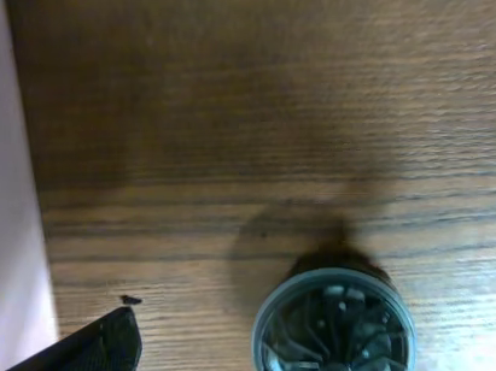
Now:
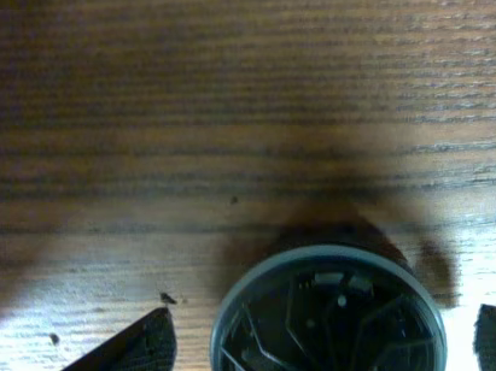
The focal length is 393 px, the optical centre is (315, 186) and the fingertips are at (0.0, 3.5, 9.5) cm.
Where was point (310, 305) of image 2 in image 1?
[321, 310]
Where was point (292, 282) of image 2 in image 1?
[308, 294]
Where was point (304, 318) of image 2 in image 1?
[317, 319]
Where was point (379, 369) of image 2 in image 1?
[369, 353]
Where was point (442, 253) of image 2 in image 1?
[416, 273]
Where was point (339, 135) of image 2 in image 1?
[341, 189]
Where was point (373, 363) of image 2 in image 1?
[364, 349]
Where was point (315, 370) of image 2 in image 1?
[325, 354]
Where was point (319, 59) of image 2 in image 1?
[325, 137]
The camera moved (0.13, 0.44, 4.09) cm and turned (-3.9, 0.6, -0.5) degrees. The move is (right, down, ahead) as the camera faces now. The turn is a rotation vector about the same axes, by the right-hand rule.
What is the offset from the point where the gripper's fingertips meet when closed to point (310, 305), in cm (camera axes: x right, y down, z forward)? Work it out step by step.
In image 1: (321, 310)
Lens distortion: small
Corrected for the turn = (321, 310) rotated by (3.9, -0.6, 0.5) degrees = (316, 281)
Shift in y = 281 - 305 = -24 px
Pixels from centre = 281 - 186 = 95 px
Depth = (focal length · move down - pixels from centre · move ahead) / shift = (393 · 0.44 - 95 · 4.09) / (-24) = (172.92 - 388.55) / (-24) = -215.63 / (-24) = 9.0 cm
Right of the camera = (x - centre x) · depth / focal length = (310 - 315) · 9.0 / 393 = -0.1 cm
Down from the camera = (y - centre y) · depth / focal length = (305 - 186) · 9.0 / 393 = 2.7 cm
From the fingertips = (right, down, depth) - fingertips = (-0.1, 2.7, 9.0) - (0.0, 3.5, 9.5) = (-0.1, -0.8, -0.5) cm
Is that point where the fingertips would close? yes
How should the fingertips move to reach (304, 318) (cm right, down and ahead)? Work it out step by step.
In image 1: (317, 319)
Lens distortion: small
Corrected for the turn = (317, 319) rotated by (3.9, -0.6, 0.5) degrees = (312, 290)
Shift in y = 290 - 318 = -28 px
Pixels from centre = 290 - 186 = 104 px
Depth = (focal length · move down - pixels from centre · move ahead) / shift = (393 · 0.44 - 104 · 4.09) / (-28) = (172.92 - 425.36) / (-28) = -252.44 / (-28) = 9.0 cm
Right of the camera = (x - centre x) · depth / focal length = (304 - 315) · 9.0 / 393 = -0.3 cm
Down from the camera = (y - centre y) · depth / focal length = (318 - 186) · 9.0 / 393 = 3.0 cm
From the fingertips = (right, down, depth) - fingertips = (-0.3, 3.0, 9.0) - (0.0, 3.5, 9.5) = (-0.3, -0.5, -0.5) cm
Is that point where the fingertips would close? yes
